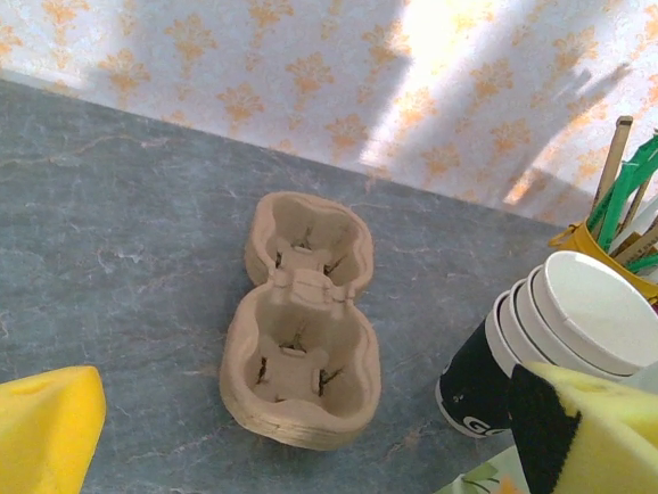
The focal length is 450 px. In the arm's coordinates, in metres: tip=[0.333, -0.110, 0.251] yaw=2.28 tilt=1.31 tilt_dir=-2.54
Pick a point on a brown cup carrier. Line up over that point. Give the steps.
Brown cup carrier: at (301, 369)
Where the gripper would land: below the picture
Offset right in the picture ≈ 0.074 m
Offset up in the picture ≈ 0.129 m
Picture right, in the arm's axes = (cos(yaw), sin(yaw)) = (cos(2.28), sin(2.28)) = (-0.651, 0.759)
Picture up, in the arm's axes = (-sin(yaw), cos(yaw)) = (-0.759, -0.651)
Move = offset right * picture right + offset up * picture up = 0.074 * (-0.651, 0.759) + 0.129 * (-0.759, -0.651) = (-0.146, -0.028) m
Target = tip + move = (0.333, -0.110) + (-0.146, -0.028) = (0.187, -0.138) m
Distance to move = sqrt((-0.146)^2 + (-0.028)^2) = 0.149 m
Lined up already (within 0.02 m)? 0.149 >= 0.02, so no
